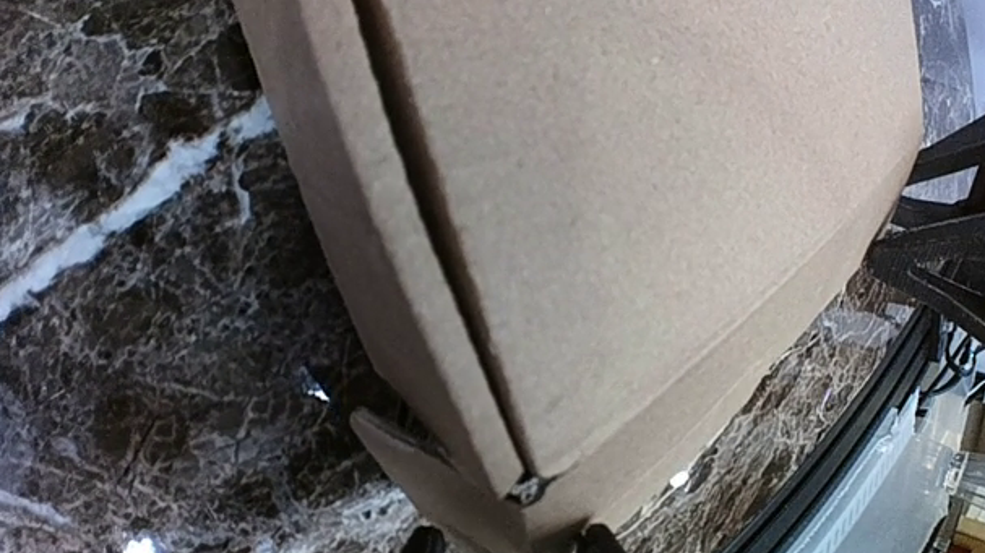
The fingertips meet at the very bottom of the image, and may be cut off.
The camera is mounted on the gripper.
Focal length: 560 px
Say whether the box at column 649, row 140 is left of the gripper. Answer: no
I want to point straight at the box at column 649, row 140. In my camera view, up or down? Answer: up
In the direction the fingers point, how far is the box at column 649, row 140 ahead of the jaws (cm)? A rough figure will do. Write numbers in words. Answer: one centimetre
